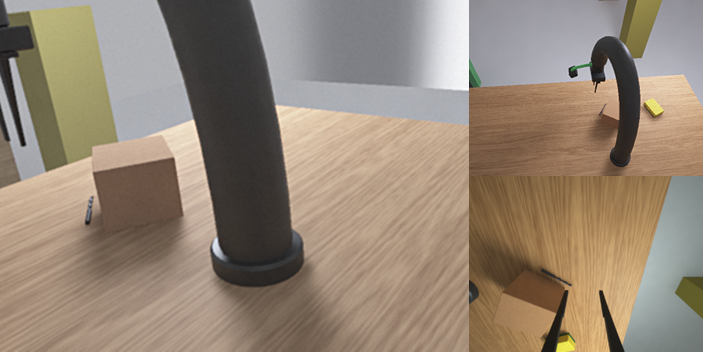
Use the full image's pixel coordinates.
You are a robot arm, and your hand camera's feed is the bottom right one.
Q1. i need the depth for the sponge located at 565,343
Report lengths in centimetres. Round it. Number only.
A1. 33

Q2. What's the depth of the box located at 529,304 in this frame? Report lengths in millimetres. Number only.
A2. 185

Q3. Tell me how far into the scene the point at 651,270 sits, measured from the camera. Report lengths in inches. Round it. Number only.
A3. 49

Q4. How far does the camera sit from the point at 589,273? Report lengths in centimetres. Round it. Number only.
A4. 25

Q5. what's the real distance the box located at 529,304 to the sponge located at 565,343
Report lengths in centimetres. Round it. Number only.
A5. 24

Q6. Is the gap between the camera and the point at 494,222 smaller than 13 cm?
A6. No

